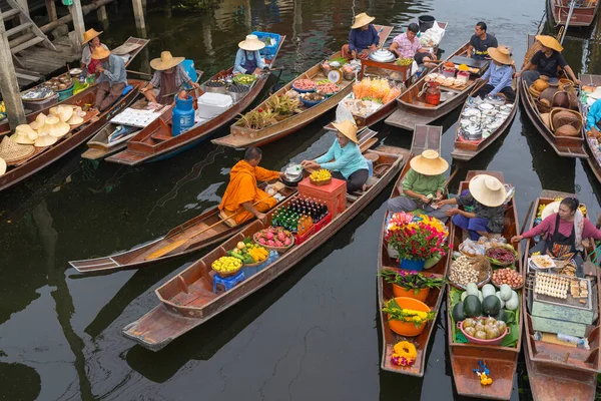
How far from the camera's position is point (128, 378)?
6.56m

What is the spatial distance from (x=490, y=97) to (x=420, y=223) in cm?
556

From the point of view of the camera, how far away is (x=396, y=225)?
7234mm

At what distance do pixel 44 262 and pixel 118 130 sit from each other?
9.67 feet

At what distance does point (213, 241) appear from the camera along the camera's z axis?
814cm

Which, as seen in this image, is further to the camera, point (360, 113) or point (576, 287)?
point (360, 113)

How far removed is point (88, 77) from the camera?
12.3m

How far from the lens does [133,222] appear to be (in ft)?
30.5

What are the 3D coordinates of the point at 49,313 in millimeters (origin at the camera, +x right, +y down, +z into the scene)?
(-3198, 1436, 7520)

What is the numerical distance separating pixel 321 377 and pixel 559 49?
881 centimetres

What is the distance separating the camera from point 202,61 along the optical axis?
15820 mm

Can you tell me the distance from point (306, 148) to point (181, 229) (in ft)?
12.8

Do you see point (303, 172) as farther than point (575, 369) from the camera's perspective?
Yes

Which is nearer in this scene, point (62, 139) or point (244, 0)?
point (62, 139)

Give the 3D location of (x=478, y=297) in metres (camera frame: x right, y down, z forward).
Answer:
(2.00, 1.09, 6.63)

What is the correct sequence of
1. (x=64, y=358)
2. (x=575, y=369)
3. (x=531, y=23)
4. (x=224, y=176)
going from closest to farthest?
(x=575, y=369)
(x=64, y=358)
(x=224, y=176)
(x=531, y=23)

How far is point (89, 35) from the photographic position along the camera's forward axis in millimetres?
11945

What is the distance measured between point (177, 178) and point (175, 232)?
2.52m

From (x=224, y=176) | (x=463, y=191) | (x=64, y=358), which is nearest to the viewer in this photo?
(x=64, y=358)

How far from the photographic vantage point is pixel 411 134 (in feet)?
38.5

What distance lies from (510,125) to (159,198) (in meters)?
7.13

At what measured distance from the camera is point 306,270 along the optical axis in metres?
8.26

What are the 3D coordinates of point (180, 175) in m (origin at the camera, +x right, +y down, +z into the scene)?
(-2.14, -0.44, 10.55)
